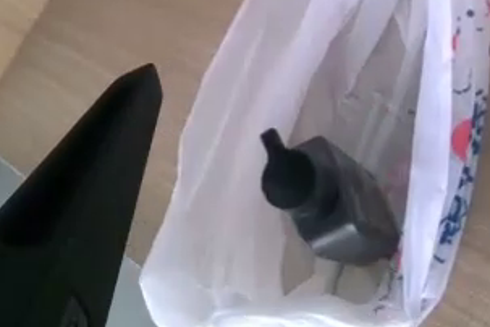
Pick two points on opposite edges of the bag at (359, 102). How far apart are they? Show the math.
Real size ≈ 19.6 cm
Edge pixels: (212, 59), (481, 138)
Size in pixels = √((481 − 212)² + (138 − 59)²) = 280 px
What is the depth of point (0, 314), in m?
0.065
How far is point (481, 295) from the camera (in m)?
0.336
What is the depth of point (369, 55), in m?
0.419
